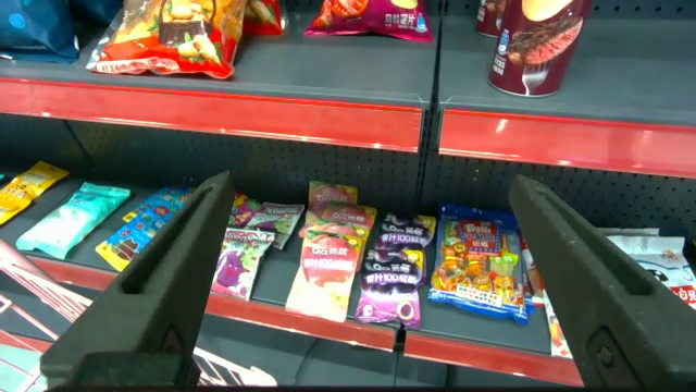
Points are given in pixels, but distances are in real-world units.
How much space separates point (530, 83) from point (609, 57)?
0.482 feet

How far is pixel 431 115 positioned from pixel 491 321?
1.351 feet

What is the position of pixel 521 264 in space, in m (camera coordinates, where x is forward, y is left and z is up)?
(0.644, -0.316, -0.112)

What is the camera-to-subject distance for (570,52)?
0.988 ft

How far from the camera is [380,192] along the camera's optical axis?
2.553ft

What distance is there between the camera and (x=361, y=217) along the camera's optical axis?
2.450 ft

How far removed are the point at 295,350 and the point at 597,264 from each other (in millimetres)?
955

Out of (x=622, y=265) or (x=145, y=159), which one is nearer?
(x=622, y=265)

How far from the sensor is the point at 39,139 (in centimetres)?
88.2

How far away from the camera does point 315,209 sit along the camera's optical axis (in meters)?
0.789

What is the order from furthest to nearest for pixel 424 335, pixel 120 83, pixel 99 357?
pixel 424 335, pixel 120 83, pixel 99 357

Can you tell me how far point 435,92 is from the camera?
349mm

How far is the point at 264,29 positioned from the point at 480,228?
0.514 metres

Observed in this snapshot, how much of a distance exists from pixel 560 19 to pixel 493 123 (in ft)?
0.301

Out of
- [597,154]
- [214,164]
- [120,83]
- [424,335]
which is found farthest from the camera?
[214,164]

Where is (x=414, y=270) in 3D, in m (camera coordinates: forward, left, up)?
(0.653, -0.123, -0.126)

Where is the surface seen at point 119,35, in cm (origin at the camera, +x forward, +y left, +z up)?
(40.2, 26.1, 19.1)

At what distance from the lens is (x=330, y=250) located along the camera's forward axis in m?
0.666

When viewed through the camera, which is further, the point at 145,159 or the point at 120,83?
the point at 145,159

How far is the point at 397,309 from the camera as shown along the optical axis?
1.959 feet

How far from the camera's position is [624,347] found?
0.075 metres

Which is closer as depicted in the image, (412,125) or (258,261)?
(412,125)

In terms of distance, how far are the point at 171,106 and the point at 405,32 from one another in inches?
11.53
